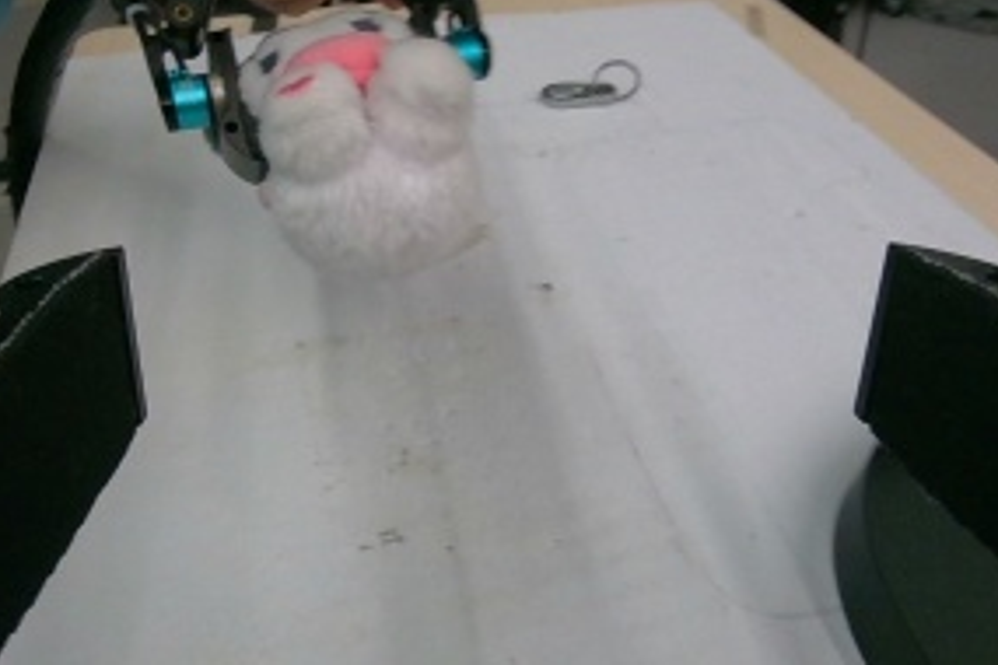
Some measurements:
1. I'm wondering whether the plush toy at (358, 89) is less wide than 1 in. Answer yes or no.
No.
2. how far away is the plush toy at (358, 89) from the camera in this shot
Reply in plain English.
The plush toy at (358, 89) sits 16.1 cm from the camera.
